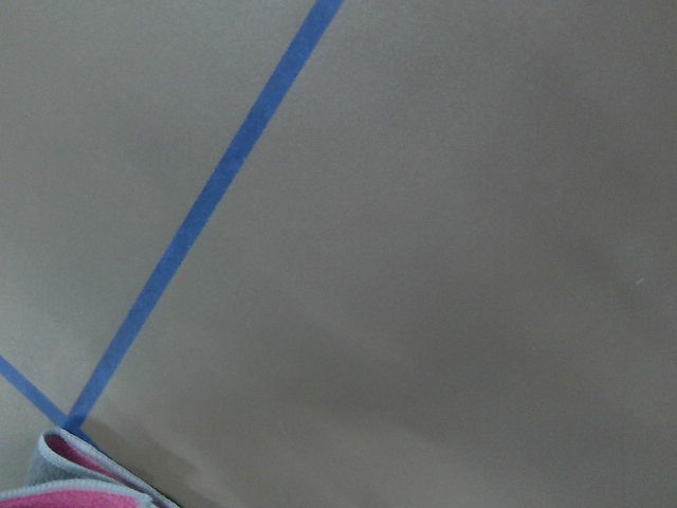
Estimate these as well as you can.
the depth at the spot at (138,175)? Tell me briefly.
238 millimeters.
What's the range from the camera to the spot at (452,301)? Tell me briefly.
Around 208 millimeters.
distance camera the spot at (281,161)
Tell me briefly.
Somewhere near 218 millimeters.
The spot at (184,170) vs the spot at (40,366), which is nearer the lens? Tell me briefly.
The closer one is the spot at (184,170).
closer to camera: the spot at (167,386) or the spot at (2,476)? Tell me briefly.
The spot at (167,386) is nearer the lens.
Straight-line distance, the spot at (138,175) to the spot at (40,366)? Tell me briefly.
About 128 millimeters.
